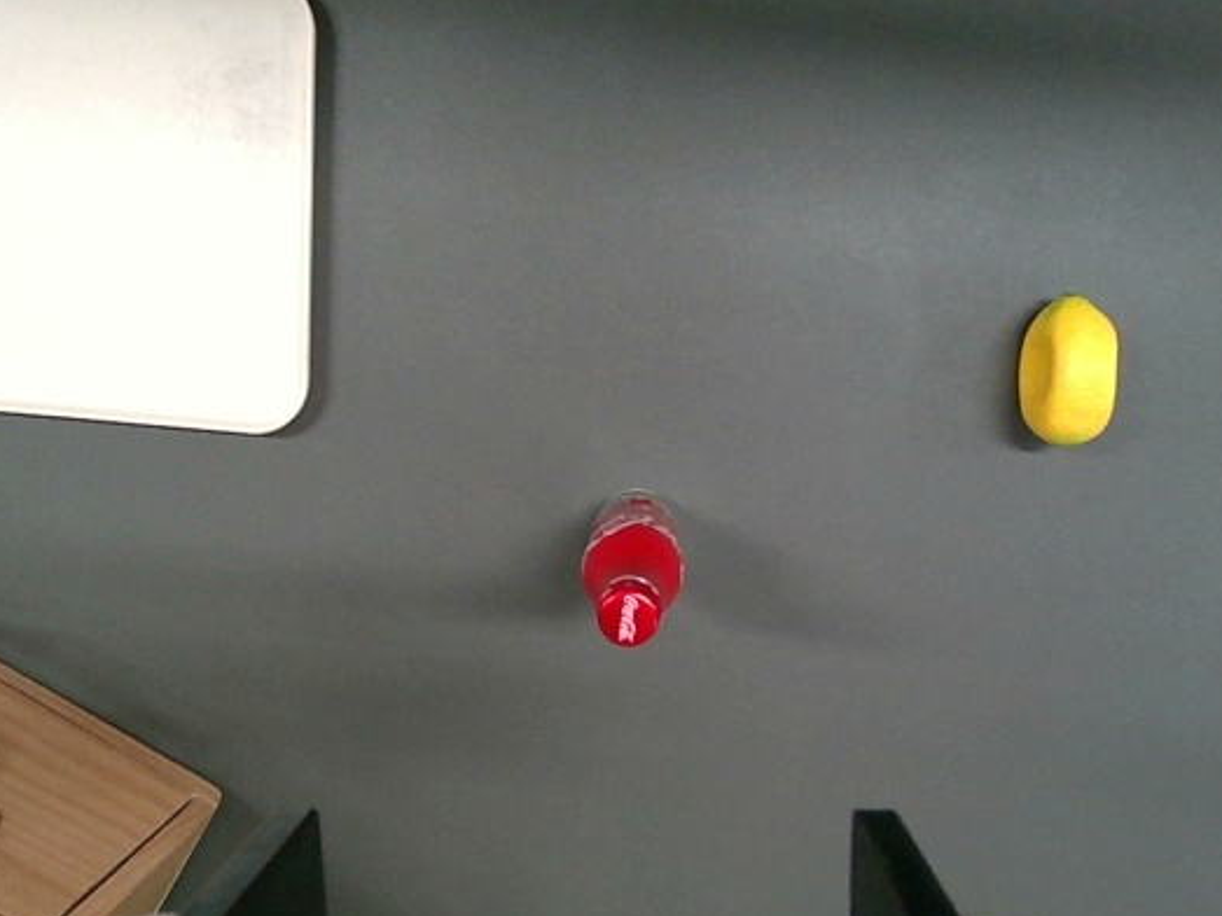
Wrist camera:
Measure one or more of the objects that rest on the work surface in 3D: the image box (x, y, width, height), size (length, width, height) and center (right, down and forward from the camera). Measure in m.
- red bottle: [582, 491, 103, 156]; [0.047, 0.044, 0.190]; [0.012, 0.045, 0.479] m
- yellow lemon: [1019, 294, 100, 152]; [0.082, 0.043, 0.054]; [0.262, -0.051, 0.524] m

